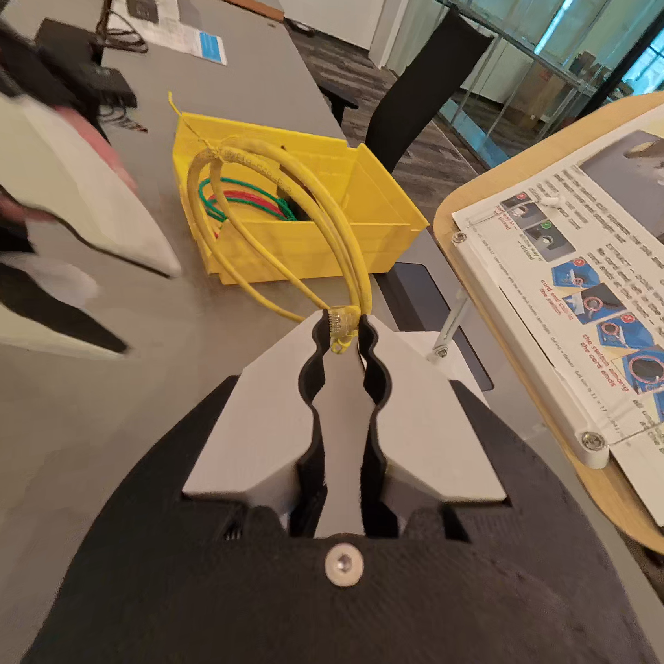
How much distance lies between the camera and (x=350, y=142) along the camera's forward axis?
2.645m

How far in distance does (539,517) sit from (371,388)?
0.058 metres

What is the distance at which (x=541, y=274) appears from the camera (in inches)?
10.22

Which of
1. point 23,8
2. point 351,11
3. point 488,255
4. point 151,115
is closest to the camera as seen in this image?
point 488,255

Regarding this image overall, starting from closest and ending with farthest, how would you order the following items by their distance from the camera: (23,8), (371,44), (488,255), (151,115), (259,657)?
(259,657) < (488,255) < (151,115) < (23,8) < (371,44)

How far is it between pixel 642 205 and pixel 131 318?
0.472 metres

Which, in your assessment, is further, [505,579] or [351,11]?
[351,11]

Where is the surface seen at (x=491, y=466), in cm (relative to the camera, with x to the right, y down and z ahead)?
(3.5, 3.0, 6.7)

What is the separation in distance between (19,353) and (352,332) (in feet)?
1.029

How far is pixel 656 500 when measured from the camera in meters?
0.174

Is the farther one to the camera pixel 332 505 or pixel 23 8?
pixel 23 8

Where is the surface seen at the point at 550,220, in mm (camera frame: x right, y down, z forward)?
(194, -97, 278)

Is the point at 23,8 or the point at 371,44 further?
the point at 371,44

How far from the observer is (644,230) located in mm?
242

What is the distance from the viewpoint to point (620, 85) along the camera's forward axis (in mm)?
4327

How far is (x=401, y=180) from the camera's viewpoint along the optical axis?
2541 millimetres

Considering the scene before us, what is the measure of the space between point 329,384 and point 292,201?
11.96 inches

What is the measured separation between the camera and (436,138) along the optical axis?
347.3cm

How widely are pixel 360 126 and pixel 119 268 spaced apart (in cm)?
312.8

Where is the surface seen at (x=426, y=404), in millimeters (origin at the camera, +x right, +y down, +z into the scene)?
(26, 20, 83)

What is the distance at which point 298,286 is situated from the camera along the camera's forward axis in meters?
0.225

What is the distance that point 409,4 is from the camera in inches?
158.01

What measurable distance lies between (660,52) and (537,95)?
158.7 centimetres
